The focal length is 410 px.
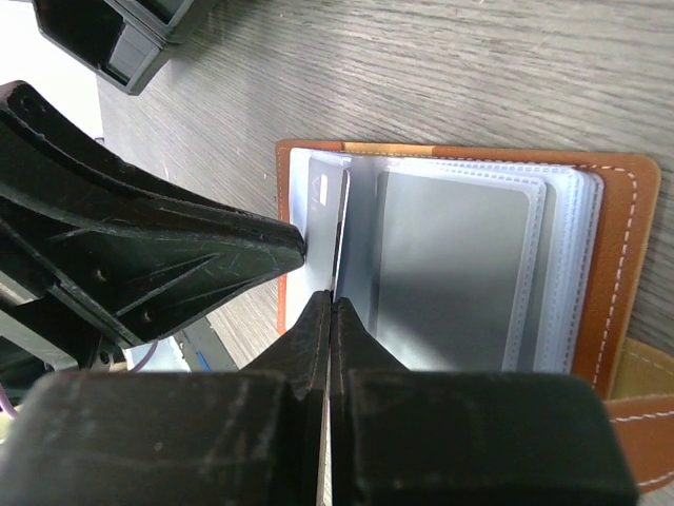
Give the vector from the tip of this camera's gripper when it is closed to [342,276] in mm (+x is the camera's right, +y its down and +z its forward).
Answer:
(4, -9, 6)

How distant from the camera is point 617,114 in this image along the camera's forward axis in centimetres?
8.8

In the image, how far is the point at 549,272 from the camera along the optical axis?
0.323 ft

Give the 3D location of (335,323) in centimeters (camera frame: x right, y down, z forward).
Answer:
(-0.1, 1.9, 11.2)

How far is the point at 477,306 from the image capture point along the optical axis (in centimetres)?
11.6

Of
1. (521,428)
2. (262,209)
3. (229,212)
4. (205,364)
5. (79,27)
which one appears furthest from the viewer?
(205,364)

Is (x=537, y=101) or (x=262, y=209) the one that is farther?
(x=262, y=209)

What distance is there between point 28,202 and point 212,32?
16.8 centimetres

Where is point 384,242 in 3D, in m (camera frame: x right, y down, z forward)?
(0.016, -0.003, 0.144)

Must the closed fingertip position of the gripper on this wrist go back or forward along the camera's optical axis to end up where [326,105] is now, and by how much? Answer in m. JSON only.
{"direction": "forward", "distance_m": 0.020}

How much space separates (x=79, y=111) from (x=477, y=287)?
73.1 cm

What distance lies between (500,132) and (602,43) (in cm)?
2.9

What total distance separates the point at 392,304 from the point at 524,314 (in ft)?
0.164

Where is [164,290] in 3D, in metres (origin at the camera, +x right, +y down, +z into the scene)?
(-0.074, 0.016, 0.176)

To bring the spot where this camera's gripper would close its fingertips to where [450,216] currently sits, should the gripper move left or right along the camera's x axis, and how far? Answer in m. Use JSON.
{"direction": "right", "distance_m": 0.035}

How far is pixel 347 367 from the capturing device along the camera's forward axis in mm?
81

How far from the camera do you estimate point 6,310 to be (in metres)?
0.135

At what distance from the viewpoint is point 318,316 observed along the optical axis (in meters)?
0.115

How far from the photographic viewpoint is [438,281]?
0.416 feet

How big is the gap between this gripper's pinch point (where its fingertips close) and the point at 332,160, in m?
0.053

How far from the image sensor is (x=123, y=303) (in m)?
0.163

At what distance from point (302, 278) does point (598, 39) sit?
0.463 feet

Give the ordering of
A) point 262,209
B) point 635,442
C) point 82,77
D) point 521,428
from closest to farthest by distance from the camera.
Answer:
point 521,428, point 635,442, point 262,209, point 82,77

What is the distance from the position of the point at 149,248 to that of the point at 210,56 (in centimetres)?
15.2

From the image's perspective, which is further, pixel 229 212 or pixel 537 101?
pixel 229 212

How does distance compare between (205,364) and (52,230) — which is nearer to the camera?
(52,230)

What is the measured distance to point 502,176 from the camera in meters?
0.104
